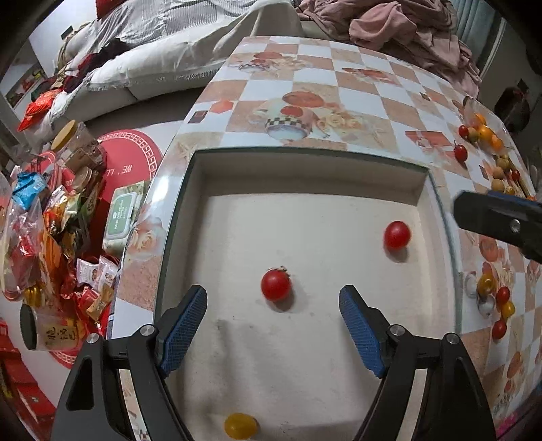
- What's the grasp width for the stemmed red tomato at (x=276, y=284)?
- 2cm
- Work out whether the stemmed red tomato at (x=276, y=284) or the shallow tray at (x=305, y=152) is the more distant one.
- The shallow tray
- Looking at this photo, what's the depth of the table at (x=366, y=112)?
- 22cm
